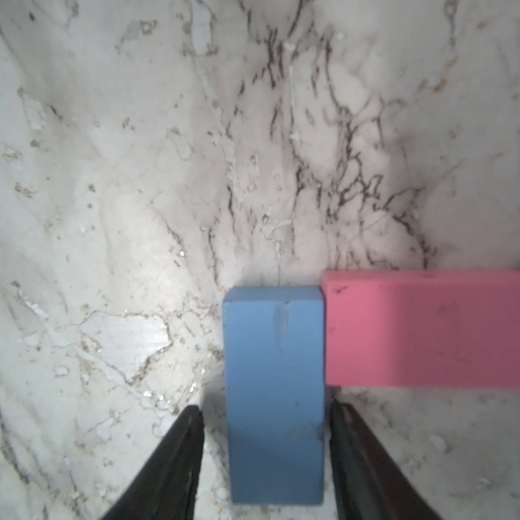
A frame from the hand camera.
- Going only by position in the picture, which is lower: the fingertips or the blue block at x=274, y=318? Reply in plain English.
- In the picture, the fingertips appear lower than the blue block at x=274, y=318.
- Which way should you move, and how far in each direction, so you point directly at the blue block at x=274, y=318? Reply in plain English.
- Move 0 cm to the right and 4 cm up to align with the blue block.
